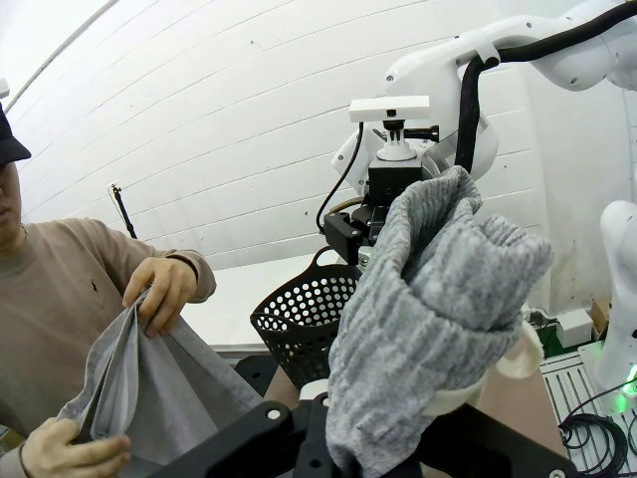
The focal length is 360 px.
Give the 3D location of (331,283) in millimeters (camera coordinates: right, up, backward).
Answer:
(30, -88, -790)

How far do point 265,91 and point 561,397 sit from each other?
1.681 m

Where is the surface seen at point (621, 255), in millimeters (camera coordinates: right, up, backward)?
(557, -22, -491)

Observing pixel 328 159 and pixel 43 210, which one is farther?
pixel 43 210

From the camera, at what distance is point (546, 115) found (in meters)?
1.295

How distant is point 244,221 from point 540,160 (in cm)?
153.2

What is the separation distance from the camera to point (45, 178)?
2185mm

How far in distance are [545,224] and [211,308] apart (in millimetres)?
1529

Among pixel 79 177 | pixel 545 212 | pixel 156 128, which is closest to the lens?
pixel 545 212

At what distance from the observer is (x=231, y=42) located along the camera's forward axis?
1554 mm

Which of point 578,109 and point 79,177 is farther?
point 79,177

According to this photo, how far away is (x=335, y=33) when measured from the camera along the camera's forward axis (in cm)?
144.9

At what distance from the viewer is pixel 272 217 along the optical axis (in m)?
1.881

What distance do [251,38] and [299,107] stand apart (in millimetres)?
428

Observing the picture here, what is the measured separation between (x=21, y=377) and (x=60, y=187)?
2411 millimetres

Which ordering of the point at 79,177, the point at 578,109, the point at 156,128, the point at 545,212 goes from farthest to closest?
the point at 79,177 → the point at 156,128 → the point at 545,212 → the point at 578,109

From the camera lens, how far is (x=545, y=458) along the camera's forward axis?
6.5 cm

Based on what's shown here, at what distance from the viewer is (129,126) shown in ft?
6.097

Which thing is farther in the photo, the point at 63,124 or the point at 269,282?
the point at 63,124

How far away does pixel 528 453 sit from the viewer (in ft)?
0.226

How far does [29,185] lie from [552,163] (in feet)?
11.722

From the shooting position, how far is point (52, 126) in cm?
198.3

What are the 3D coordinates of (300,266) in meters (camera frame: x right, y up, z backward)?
(-0.070, -0.089, -1.388)
